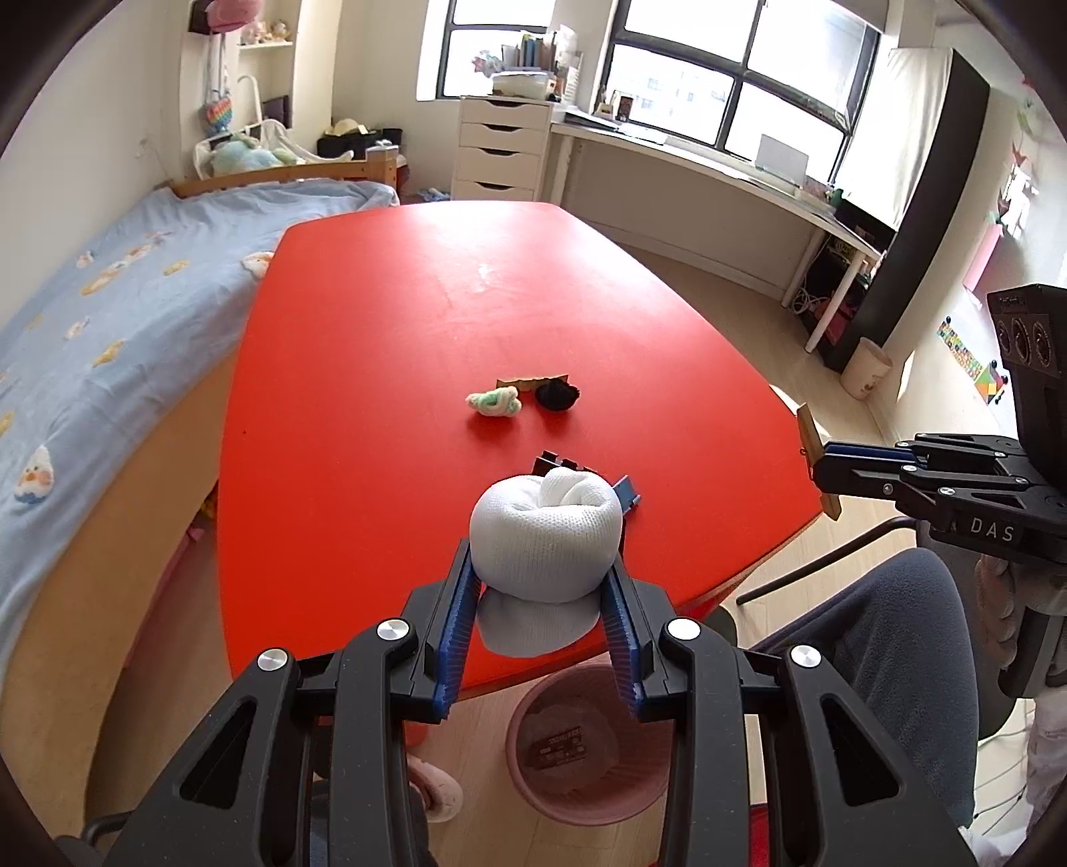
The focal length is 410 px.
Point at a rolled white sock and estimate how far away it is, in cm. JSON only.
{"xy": [543, 534], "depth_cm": 8.9}
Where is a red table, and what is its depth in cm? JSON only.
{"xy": [401, 334], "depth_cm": 36.0}
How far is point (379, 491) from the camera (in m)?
0.248
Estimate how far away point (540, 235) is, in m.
0.574
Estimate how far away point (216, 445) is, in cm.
54.1
